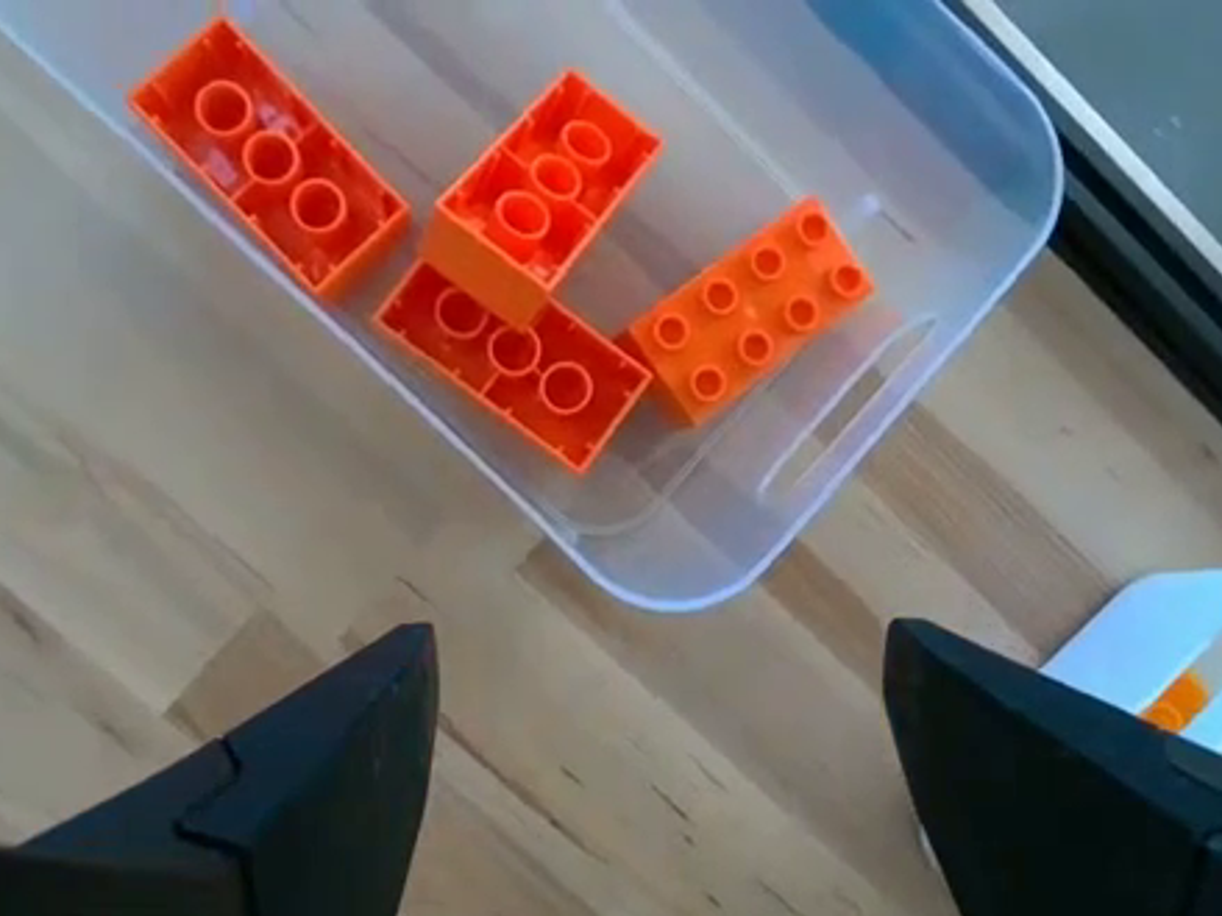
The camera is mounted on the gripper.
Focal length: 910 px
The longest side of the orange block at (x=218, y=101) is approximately 0.068 metres.
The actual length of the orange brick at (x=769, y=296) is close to 0.065 metres.
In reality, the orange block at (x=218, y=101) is 0.031 metres wide.
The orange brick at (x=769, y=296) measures 0.032 metres across.
